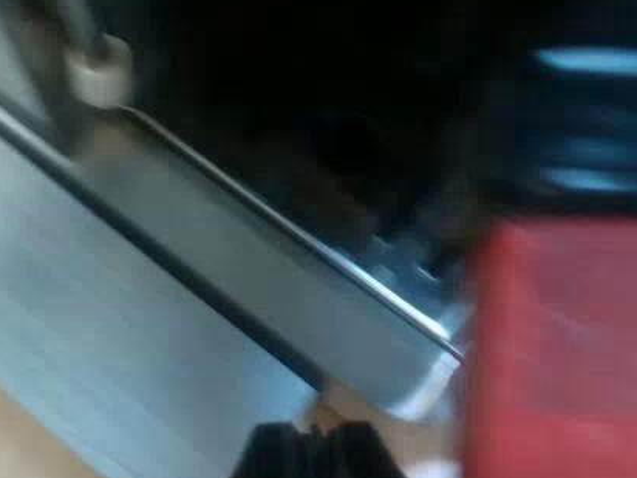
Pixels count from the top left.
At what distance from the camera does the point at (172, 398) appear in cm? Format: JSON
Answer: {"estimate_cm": 23.7}
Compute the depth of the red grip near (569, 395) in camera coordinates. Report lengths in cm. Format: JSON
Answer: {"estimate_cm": 9.2}
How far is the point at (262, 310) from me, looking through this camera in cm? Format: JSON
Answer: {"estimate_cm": 24.5}
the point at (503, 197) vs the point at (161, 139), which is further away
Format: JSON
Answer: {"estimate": "point at (161, 139)"}
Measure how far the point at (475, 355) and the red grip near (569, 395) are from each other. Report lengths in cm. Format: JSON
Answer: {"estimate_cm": 1.1}
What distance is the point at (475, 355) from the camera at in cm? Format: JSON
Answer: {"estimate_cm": 9.8}
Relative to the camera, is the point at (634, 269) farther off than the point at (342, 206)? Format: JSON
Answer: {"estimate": false}
